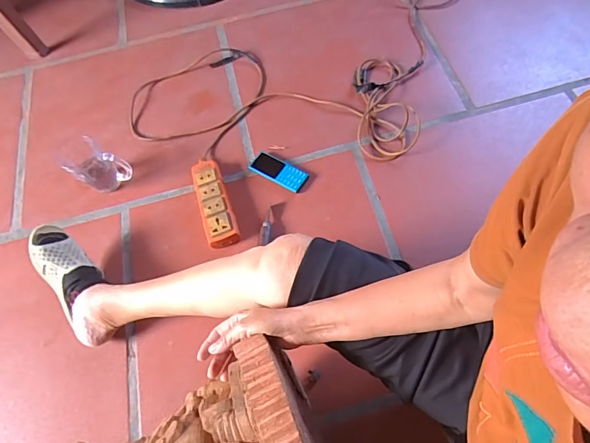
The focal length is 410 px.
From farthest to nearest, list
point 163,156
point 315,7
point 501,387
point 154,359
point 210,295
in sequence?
point 315,7, point 163,156, point 154,359, point 210,295, point 501,387

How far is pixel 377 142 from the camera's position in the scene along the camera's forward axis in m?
0.902

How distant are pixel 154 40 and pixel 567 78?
1.072 metres

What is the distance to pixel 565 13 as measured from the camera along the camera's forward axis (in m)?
0.997

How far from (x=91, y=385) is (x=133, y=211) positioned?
0.346 metres

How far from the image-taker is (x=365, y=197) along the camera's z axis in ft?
2.765

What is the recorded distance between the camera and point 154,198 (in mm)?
929

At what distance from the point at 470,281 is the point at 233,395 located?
0.318m

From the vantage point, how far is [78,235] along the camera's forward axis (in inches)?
35.99

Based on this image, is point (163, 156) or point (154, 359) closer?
point (154, 359)

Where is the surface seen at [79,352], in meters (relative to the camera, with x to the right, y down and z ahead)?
(-0.390, 0.240, 0.790)

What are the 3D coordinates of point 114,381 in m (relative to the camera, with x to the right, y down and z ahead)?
(-0.316, 0.283, 0.758)

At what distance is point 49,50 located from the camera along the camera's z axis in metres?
1.211

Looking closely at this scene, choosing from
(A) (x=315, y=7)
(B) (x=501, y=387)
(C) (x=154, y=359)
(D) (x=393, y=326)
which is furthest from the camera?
(A) (x=315, y=7)

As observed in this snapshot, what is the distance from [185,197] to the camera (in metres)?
0.911

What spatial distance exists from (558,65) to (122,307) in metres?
1.086

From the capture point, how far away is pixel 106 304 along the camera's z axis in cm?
73.6

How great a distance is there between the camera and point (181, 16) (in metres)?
1.190

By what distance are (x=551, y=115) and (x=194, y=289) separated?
834 mm

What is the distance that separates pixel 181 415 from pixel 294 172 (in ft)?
1.661

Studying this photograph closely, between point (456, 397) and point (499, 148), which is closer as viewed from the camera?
point (456, 397)

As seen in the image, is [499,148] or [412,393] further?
[499,148]

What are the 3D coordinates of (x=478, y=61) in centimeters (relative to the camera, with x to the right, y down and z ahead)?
(45.2, -39.5, 97.2)
